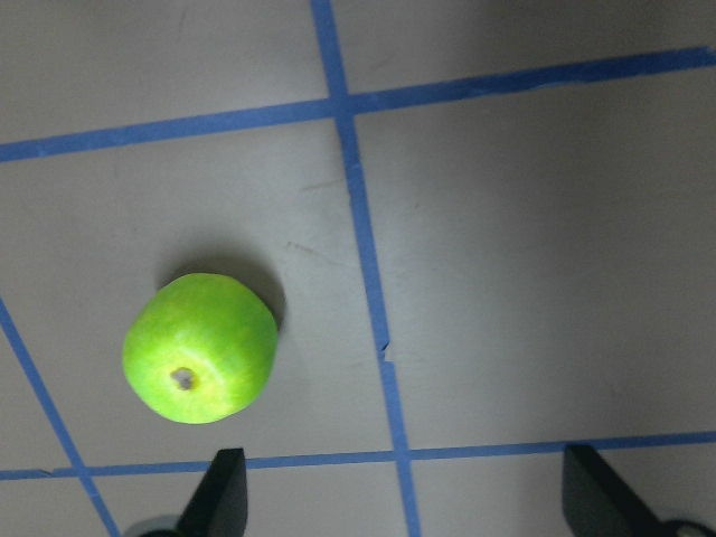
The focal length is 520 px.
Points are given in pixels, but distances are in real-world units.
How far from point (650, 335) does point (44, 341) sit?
1.243ft

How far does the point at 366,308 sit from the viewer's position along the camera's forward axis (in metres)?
0.312

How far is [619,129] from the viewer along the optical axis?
0.845ft

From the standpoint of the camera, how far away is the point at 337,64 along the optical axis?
25.4cm

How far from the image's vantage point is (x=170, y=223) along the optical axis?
0.296 meters

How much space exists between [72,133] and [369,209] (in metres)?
0.165

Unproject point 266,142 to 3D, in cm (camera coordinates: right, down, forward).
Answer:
(-4.9, -6.7, 27.3)

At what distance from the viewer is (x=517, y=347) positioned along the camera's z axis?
31.6 cm

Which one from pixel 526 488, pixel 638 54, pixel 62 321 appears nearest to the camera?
pixel 638 54

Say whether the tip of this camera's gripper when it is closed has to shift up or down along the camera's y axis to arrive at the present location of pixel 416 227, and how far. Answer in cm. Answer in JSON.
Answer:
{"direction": "up", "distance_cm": 8.1}

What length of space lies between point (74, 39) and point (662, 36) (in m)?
0.283

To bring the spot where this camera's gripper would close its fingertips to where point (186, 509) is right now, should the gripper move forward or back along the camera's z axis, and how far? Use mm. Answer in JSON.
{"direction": "back", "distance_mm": 46}

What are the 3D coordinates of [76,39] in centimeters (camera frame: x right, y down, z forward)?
(-14.2, -11.5, 25.7)

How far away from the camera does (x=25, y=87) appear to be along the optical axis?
0.269 meters

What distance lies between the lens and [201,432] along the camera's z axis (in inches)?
14.29

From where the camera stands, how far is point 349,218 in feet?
0.944

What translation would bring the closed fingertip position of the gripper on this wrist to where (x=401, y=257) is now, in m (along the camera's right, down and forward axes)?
(0.010, -0.065, 0.136)

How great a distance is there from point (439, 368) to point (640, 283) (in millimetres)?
126

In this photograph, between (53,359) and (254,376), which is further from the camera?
(53,359)

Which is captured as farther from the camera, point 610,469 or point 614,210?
point 614,210

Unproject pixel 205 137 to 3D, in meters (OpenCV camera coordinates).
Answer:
(-0.082, -0.070, 0.274)

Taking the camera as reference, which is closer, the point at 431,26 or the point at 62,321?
the point at 431,26

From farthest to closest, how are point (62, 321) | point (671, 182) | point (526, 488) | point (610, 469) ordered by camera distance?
point (526, 488), point (62, 321), point (671, 182), point (610, 469)

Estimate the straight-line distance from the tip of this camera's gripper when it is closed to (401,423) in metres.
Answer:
0.194

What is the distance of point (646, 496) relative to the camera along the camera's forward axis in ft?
1.182

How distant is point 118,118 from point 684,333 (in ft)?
1.116

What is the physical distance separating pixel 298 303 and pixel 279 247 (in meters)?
0.038
